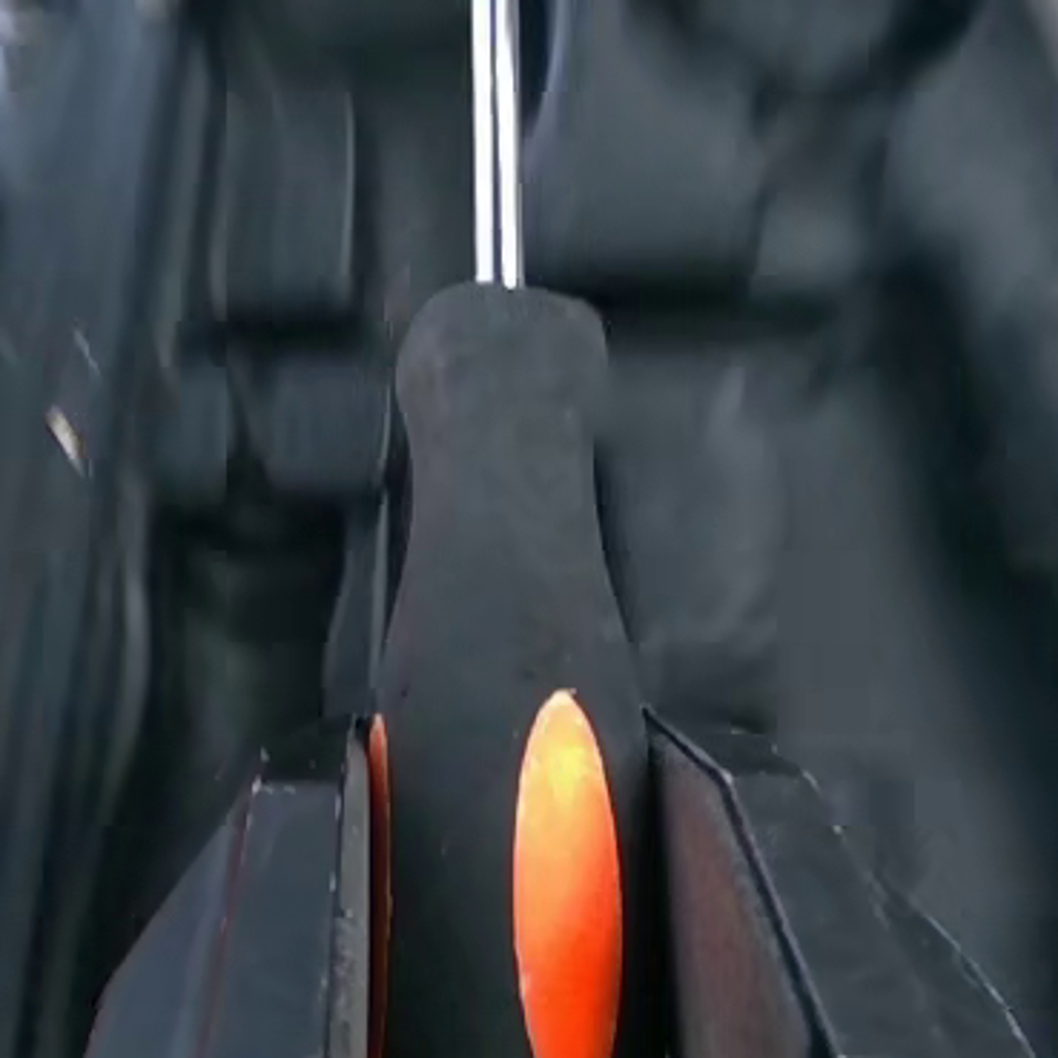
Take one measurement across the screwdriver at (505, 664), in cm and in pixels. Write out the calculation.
Real span ≈ 2.0 cm
Edge pixels: (383, 664), (632, 666)
Span in pixels = √((632 - 383)² + (666 - 664)²) = 249 px
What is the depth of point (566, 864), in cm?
8.1
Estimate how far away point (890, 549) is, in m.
0.138
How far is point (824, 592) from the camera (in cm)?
13.4
